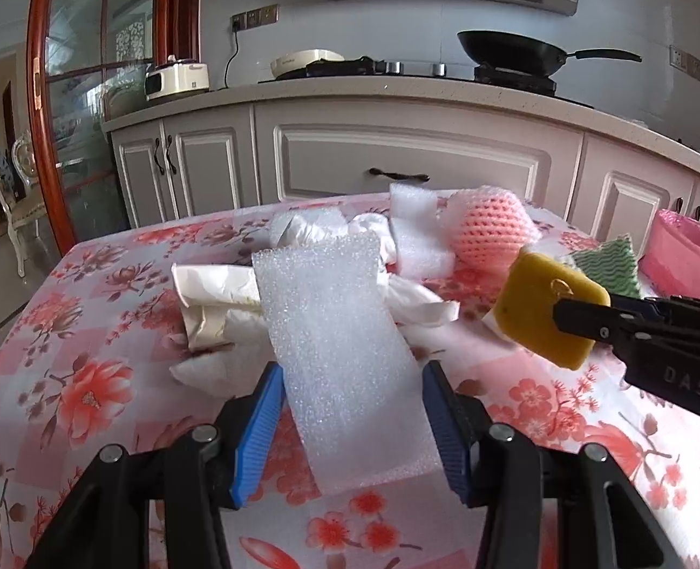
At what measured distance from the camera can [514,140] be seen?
1.752 feet

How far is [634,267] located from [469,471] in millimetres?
252

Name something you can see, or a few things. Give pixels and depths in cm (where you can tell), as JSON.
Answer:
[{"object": "pink-lined bin", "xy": [695, 257]}, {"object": "white foam sheet", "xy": [339, 343], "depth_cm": 12.5}, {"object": "black pan", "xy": [512, 49], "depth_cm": 56.7}]

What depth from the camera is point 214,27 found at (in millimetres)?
1134

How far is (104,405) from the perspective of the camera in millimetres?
177

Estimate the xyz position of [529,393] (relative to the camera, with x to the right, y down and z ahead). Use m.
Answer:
(0.120, 0.073, 0.191)

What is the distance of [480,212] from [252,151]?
0.675 metres

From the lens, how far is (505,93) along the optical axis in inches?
18.62

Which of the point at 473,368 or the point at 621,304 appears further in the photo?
the point at 473,368

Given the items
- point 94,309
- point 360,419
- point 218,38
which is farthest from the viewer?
point 218,38

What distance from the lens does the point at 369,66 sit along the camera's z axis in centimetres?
73.2

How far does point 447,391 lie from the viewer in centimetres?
9.6

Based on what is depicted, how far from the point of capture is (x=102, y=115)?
3.447 feet

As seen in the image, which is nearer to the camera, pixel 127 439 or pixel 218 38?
pixel 127 439

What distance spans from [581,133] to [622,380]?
50.3 centimetres

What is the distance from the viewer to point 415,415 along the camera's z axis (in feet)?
0.389

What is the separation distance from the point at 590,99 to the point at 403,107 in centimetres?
79.0

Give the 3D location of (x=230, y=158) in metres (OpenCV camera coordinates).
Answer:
(-0.323, -0.340, 0.813)
